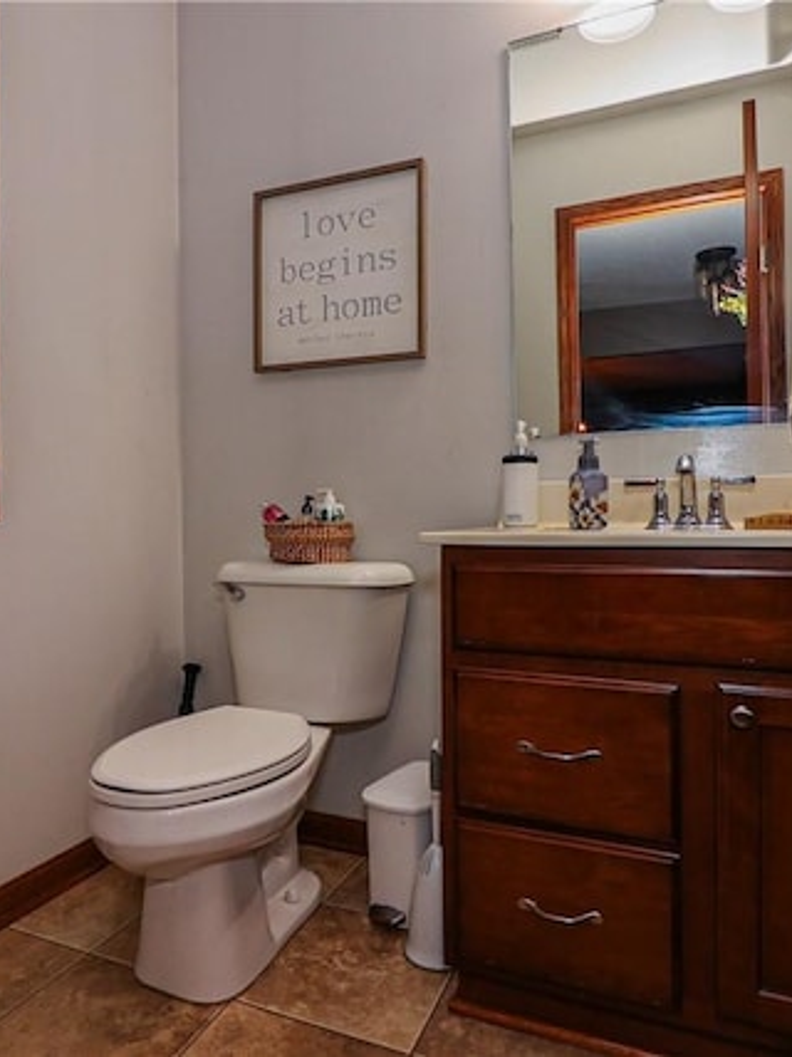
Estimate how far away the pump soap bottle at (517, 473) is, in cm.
162.2
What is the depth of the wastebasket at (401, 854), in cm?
158.7
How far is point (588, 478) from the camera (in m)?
1.521
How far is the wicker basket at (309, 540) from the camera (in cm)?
177.0
